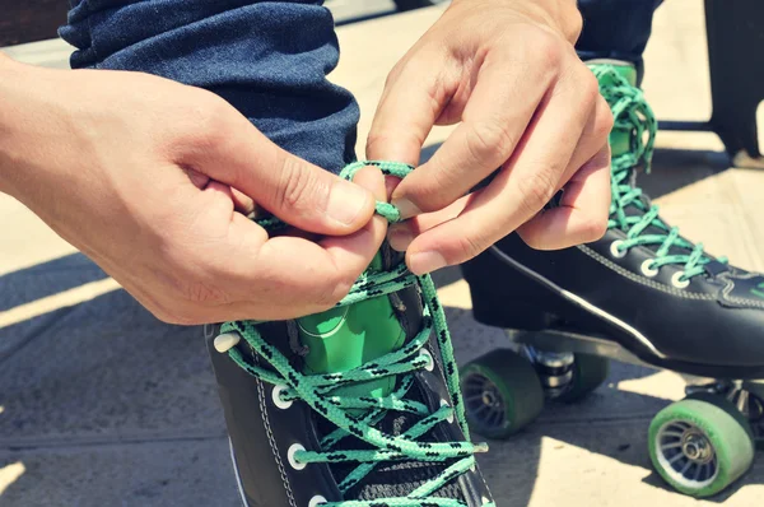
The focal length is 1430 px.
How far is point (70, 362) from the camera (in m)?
1.06
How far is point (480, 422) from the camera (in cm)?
89.9
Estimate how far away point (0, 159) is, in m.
0.63
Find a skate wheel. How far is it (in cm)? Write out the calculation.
Position in the image: (700, 445)
Edge pixels: (648, 440), (753, 450)
Apparent size = √((753 − 648)² + (450 − 440)²) = 105 px
Actual size ≈ 6.0 cm
Depth = focal length × actual size ÷ apparent size = 1430 × 6.0 ÷ 105 = 81.7 cm
